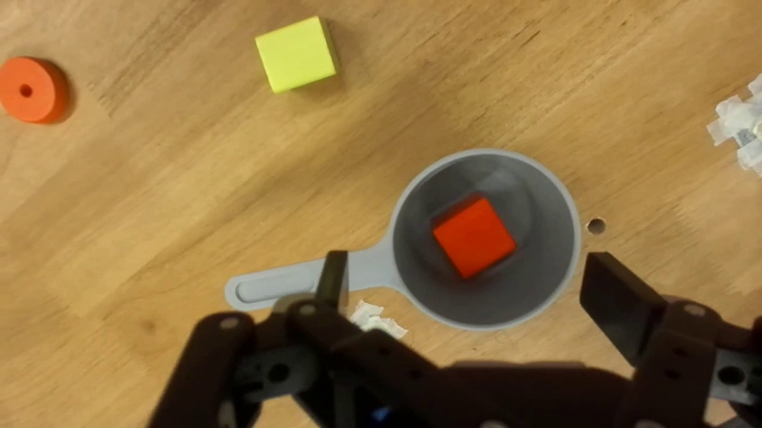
Filling the blank in 'the orange-red disc is to the ___ of the handle', which word makes it false, right or left?
right
In a top-to-bottom list of what's in the photo, would the gray measuring cup be placed after the orange-red disc?
yes
If you pan a magnifier downward starting at the photo's top edge, which of the handle or the orange-red disc does it pass over first?
the orange-red disc
Suppose the robot is aiming for the yellow-green cube near <298, 55> but is positioned above the gray measuring cup by mistake. To fix this, should it move left or right?
left
The yellow-green cube near <298, 55> is not as close as the orange-red disc to which side edge of the photo, left or right?
left
Does the left half of the photo contain more or less of the gray measuring cup than the right half?
less
